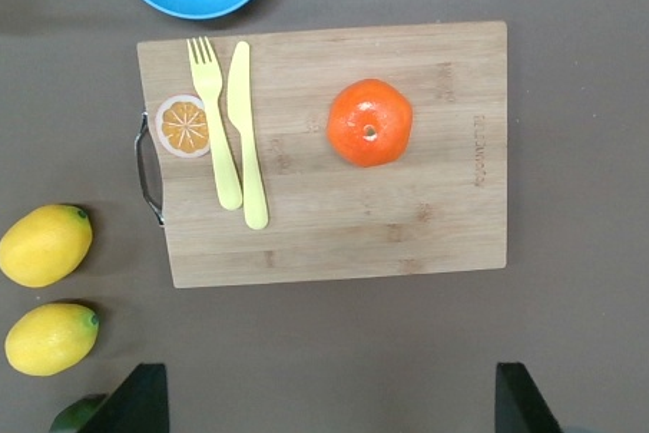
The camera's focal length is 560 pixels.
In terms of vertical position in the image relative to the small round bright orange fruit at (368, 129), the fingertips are further down.
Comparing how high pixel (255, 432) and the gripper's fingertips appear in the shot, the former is lower.
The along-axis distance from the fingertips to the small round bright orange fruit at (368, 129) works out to 30cm.
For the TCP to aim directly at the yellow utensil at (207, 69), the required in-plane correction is 13cm to the left and 12cm up.
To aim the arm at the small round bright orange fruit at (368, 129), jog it 1cm to the right and 7cm up.
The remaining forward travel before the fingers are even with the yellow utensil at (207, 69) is 34cm.
